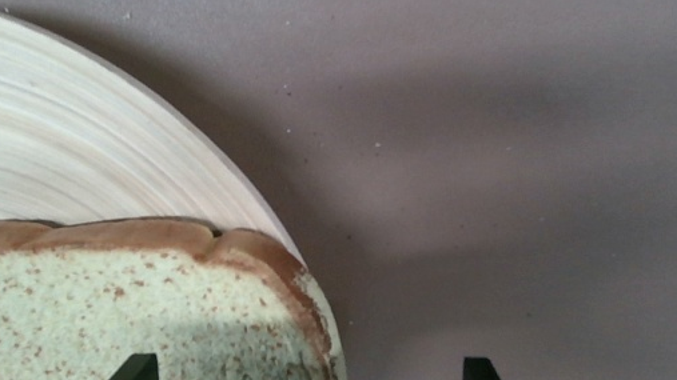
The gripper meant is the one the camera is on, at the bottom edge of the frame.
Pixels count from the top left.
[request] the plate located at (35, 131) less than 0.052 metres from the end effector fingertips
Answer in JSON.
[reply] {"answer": false}
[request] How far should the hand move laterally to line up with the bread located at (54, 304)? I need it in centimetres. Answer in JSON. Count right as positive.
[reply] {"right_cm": -8.4}
